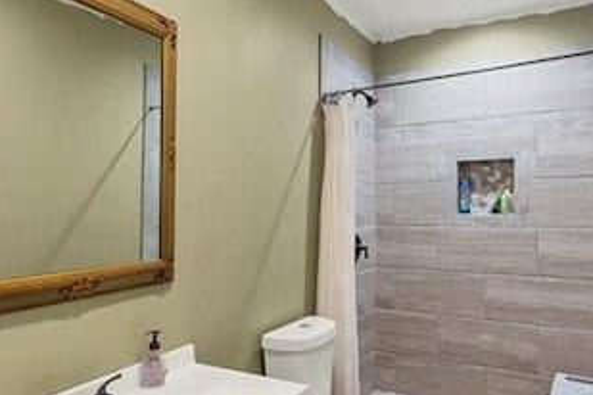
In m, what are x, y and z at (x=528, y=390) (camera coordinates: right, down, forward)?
(1.43, 1.18, 2.91)

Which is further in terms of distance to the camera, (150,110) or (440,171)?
(440,171)

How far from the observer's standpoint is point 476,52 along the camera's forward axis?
313 centimetres

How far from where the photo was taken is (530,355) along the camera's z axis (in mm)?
2899

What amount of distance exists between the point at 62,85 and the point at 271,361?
1356 millimetres

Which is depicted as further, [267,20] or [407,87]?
[407,87]

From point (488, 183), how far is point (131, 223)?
7.88 feet

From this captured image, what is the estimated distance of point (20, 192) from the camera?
119cm

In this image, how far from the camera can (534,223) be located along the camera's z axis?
291 cm

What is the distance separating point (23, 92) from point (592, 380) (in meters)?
3.07

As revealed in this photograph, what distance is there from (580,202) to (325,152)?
1.57 meters

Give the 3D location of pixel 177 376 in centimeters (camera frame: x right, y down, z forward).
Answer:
(-38, 58, 155)

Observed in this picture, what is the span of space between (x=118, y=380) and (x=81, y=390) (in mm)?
116

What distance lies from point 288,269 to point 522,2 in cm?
215

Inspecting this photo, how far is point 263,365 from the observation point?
207 cm

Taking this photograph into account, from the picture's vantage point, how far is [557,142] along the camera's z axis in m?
2.86

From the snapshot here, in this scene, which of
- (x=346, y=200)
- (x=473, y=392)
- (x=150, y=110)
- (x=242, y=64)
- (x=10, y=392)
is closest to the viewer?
(x=10, y=392)

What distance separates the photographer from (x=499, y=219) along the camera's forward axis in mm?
3009

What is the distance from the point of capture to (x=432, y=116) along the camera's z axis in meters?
3.22

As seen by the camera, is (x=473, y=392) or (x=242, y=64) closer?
(x=242, y=64)

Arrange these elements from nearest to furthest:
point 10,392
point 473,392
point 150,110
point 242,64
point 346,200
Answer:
1. point 10,392
2. point 150,110
3. point 242,64
4. point 346,200
5. point 473,392

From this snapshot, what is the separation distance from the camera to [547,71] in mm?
2897

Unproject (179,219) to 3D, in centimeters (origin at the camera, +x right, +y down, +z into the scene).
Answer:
(-40, 7, 165)
